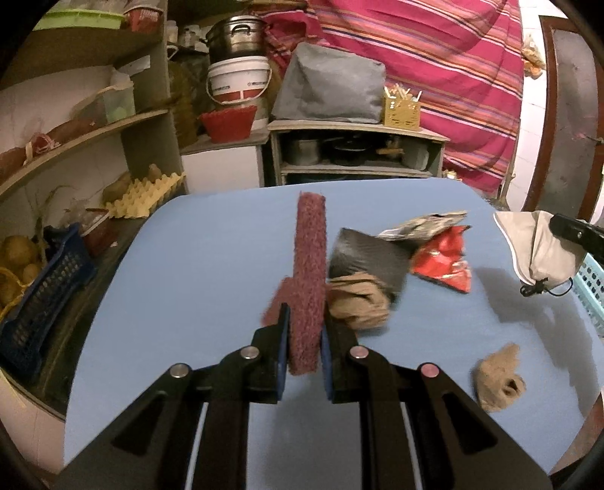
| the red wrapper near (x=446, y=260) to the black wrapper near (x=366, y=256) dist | 11.1 centimetres |
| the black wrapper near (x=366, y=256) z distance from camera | 20.8 centimetres |
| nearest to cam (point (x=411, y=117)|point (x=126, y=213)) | point (x=126, y=213) |
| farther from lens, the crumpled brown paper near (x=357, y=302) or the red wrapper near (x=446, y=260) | the red wrapper |
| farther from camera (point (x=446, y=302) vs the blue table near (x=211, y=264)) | the blue table near (x=211, y=264) |
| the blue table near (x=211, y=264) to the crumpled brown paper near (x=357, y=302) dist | 18.9 centimetres |
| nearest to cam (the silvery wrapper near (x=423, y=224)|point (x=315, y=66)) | the silvery wrapper near (x=423, y=224) |
